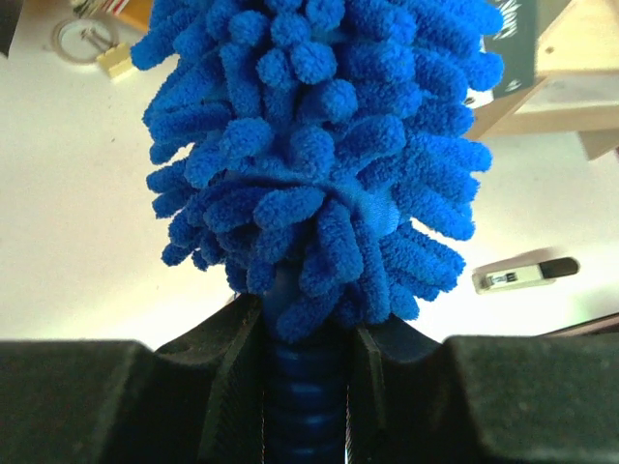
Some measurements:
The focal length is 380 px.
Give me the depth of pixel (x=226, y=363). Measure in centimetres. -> approx. 6.4 cm
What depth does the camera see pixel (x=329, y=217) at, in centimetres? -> approx. 9.1 cm
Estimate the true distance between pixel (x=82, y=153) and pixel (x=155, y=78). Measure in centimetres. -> approx. 16.2 cm
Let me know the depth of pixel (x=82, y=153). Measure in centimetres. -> approx. 53.4 cm
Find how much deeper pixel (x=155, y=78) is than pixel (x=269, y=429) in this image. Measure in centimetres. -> approx. 48.8 cm
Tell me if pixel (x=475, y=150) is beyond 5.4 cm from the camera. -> yes
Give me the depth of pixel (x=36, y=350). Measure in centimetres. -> approx. 3.3 cm
